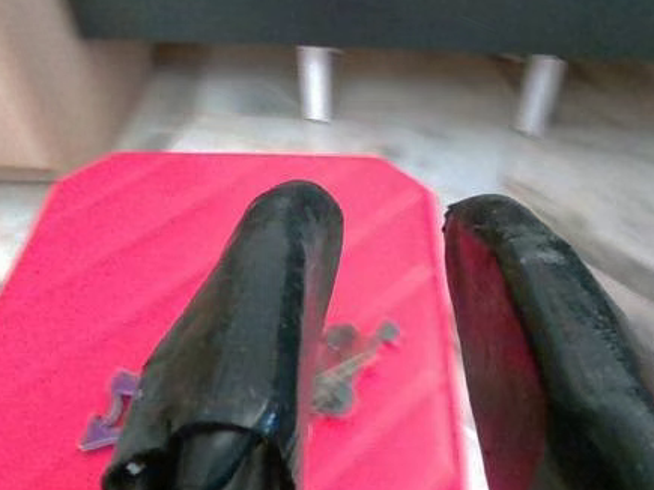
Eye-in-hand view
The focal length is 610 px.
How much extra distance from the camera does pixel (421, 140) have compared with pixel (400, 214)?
75.0 centimeters
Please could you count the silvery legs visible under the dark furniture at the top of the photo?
There are two silvery legs visible.
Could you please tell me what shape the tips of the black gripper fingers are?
Rounded
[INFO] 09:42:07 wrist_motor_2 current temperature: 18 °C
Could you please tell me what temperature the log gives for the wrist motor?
18 °C
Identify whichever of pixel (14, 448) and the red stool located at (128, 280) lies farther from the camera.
the red stool located at (128, 280)
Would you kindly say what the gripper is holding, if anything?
The gripper isn't holding anything.
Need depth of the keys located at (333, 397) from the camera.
28.4 centimeters
